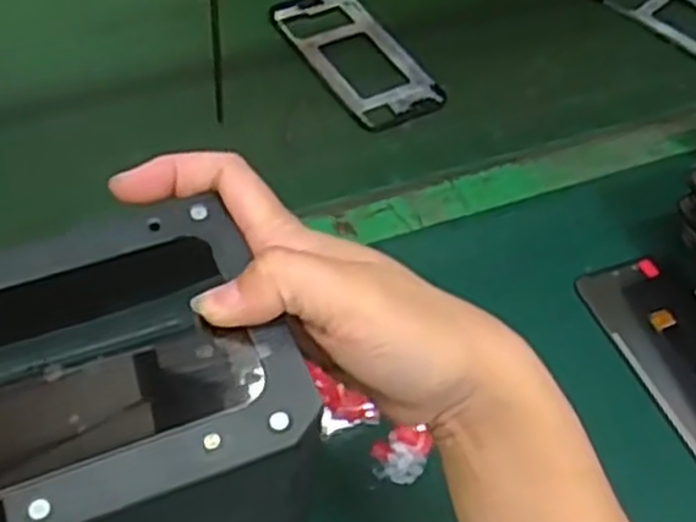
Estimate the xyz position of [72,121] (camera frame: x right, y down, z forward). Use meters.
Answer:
(-0.207, -0.105, 0.643)

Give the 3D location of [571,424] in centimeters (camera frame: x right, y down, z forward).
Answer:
(8.4, 6.2, 33.1)

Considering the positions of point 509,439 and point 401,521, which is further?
point 401,521

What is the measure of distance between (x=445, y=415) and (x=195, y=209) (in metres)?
0.123

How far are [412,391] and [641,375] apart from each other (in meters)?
0.254

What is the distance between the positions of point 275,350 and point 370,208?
0.292 metres

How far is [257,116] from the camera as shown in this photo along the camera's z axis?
0.637 metres

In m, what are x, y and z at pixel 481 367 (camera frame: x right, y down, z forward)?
(0.047, 0.038, 0.308)

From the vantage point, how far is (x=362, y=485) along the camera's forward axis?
453mm

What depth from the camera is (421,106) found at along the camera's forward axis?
0.659 metres

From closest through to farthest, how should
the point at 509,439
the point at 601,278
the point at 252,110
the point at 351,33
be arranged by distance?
the point at 509,439
the point at 601,278
the point at 252,110
the point at 351,33

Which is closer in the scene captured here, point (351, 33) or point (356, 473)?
point (356, 473)

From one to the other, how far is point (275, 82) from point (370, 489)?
334mm

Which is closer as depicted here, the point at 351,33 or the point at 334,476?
the point at 334,476

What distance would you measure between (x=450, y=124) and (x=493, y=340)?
37.2 cm

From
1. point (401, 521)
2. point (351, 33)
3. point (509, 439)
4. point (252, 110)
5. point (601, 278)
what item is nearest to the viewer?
point (509, 439)

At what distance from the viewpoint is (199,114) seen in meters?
0.635

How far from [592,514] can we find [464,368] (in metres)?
0.080

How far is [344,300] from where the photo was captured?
0.944 feet

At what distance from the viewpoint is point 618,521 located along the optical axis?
33.7 centimetres

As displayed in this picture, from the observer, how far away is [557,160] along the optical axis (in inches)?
24.23

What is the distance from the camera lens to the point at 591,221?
0.589 m

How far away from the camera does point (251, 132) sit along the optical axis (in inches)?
24.65
